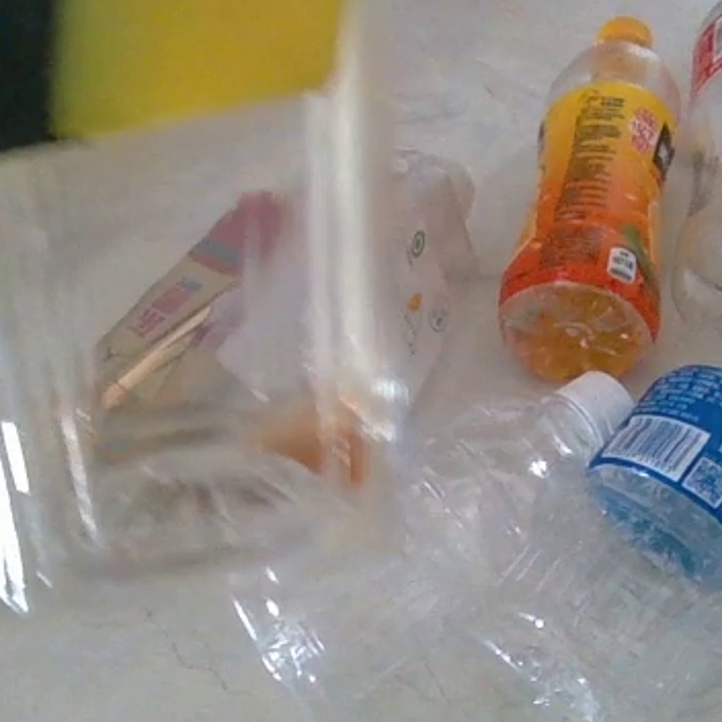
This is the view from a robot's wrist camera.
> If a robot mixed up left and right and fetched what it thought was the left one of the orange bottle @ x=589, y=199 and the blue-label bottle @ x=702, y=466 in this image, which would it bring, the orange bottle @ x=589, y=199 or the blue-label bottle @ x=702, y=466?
the blue-label bottle
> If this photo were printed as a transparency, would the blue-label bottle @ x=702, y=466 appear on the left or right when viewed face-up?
right
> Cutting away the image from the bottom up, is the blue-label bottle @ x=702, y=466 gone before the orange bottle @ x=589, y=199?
yes
